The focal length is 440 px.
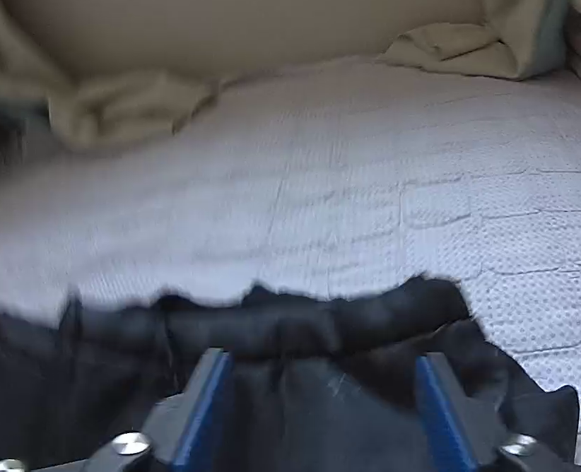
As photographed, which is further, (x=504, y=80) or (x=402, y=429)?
(x=504, y=80)

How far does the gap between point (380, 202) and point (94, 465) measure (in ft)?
1.341

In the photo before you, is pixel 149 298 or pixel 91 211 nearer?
pixel 149 298

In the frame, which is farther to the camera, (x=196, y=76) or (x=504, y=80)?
(x=196, y=76)

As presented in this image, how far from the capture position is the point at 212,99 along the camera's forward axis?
0.845 meters

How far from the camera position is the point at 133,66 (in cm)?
90.7

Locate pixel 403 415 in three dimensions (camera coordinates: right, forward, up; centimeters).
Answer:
(6.5, 23.1, -10.4)

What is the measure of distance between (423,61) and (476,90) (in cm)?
15.7

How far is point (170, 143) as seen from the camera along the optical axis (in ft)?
2.422

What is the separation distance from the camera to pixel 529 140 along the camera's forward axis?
1.499ft

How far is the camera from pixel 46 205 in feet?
2.333

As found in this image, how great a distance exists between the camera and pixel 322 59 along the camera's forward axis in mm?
854

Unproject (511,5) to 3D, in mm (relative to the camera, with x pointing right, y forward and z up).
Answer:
(386, 626, 419)

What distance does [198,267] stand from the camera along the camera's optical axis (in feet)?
1.477

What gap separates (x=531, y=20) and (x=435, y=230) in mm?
459

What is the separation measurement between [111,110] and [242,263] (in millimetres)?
612

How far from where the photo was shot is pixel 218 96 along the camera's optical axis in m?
0.858

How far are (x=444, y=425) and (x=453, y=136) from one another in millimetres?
488

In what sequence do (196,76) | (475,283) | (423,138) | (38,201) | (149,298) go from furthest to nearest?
(196,76) > (38,201) > (423,138) > (149,298) > (475,283)

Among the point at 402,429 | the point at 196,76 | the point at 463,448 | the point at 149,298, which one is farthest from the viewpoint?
the point at 196,76

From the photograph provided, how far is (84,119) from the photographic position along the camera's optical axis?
32.31 inches

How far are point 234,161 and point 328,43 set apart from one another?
1.278 feet

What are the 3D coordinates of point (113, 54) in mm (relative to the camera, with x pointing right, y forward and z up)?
(-414, 890, 421)
